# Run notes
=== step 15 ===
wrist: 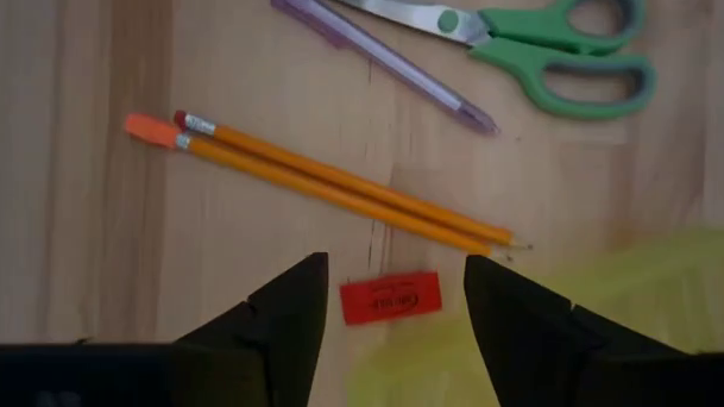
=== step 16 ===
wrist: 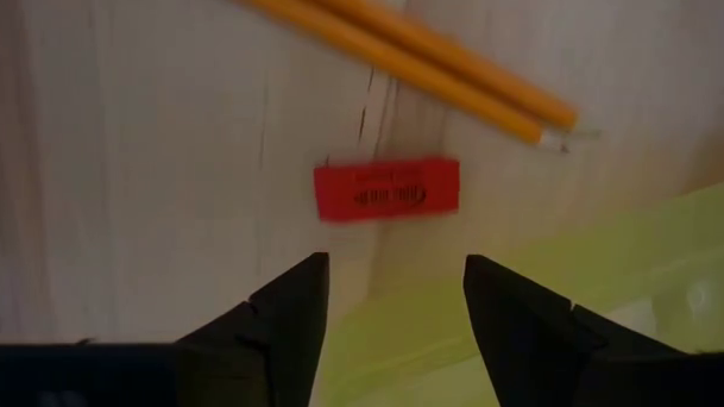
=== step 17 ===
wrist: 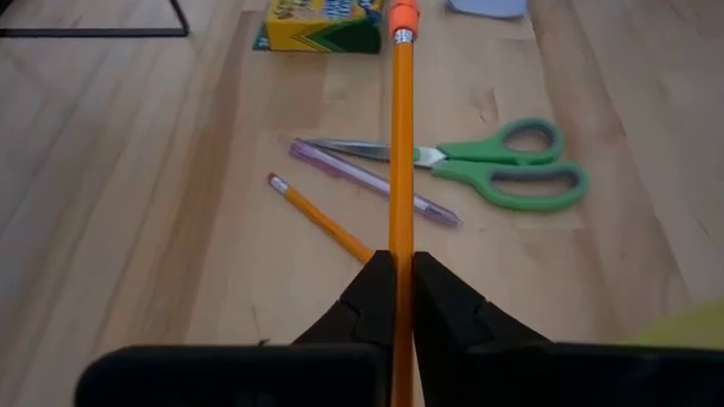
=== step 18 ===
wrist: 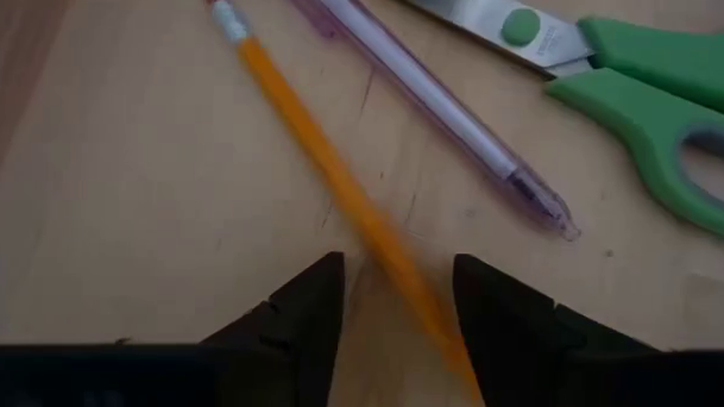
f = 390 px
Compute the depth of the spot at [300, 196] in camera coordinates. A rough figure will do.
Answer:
The camera is 0.12 m from the spot at [300, 196].
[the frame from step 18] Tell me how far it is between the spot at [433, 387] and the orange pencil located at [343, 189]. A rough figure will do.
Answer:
I'd say 0.06 m.
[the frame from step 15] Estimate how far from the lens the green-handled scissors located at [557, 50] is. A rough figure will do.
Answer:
That's 0.21 m.
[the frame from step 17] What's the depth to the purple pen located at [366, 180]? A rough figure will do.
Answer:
Approximately 0.28 m.
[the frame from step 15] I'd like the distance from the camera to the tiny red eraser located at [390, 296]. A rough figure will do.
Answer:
Depth: 0.20 m.
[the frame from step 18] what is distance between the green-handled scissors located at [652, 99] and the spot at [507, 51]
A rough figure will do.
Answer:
Close to 0.04 m.
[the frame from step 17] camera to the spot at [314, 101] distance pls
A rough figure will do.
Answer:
0.33 m, roughly.
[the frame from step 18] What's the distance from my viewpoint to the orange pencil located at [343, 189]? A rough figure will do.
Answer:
Looks like 0.12 m.
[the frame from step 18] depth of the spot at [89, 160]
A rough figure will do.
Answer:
It's about 0.12 m away.
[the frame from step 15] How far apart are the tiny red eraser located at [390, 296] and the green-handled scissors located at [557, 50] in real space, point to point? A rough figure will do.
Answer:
Close to 0.16 m.
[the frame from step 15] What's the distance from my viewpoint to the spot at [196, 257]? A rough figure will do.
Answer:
0.19 m from the camera.
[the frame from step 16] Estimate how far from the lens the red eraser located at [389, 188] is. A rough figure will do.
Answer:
0.14 m, roughly.
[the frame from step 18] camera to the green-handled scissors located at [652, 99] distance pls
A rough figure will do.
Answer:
0.11 m, roughly.
